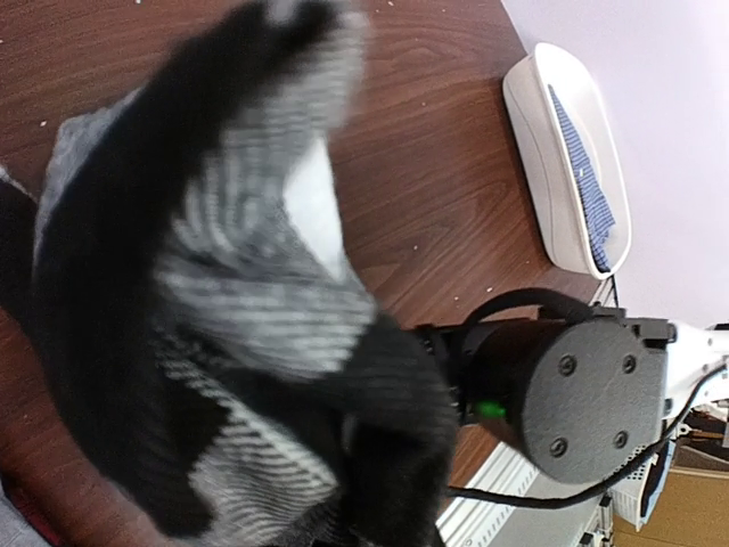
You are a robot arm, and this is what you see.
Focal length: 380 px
- Please report the distance between the lens and the surface at (422, 319).
- 0.364 meters
- Tell me which of the surface at (588, 221) and the surface at (499, 163) sits nearer to the lens.
- the surface at (499, 163)
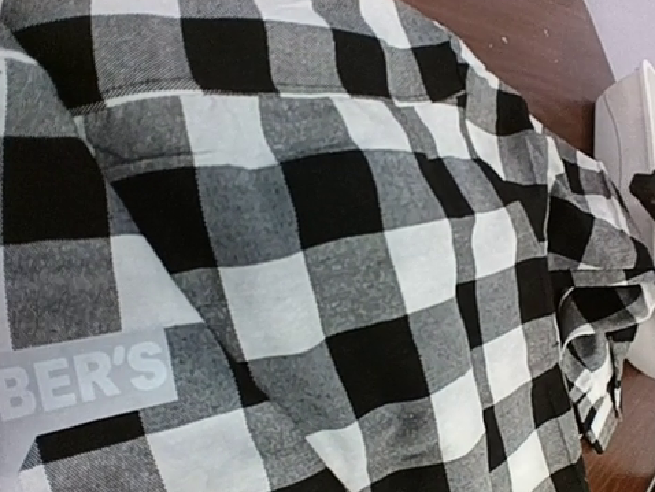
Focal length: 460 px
- Please report the distance between the lens and the surface at (577, 7).
- 0.534 meters
- Tell me which of the surface at (219, 19) and the surface at (499, 45) sits nearer to the lens.
- the surface at (219, 19)
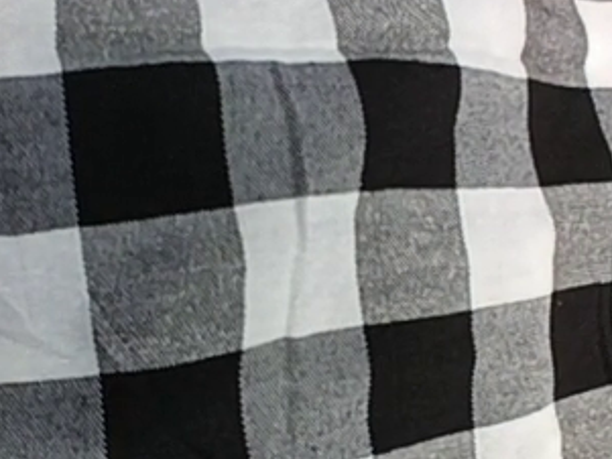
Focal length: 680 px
- Please report the distance between the lens and the surface at (501, 57).
- 0.227 meters
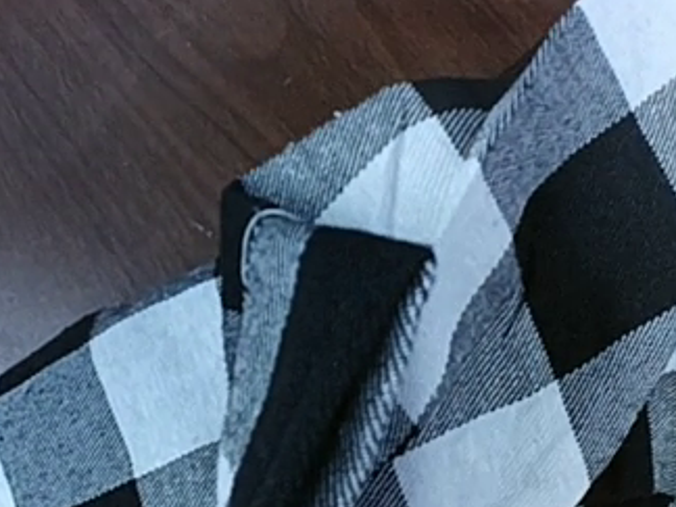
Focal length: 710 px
- Please report the distance between the lens and the surface at (209, 387).
- 0.173 meters
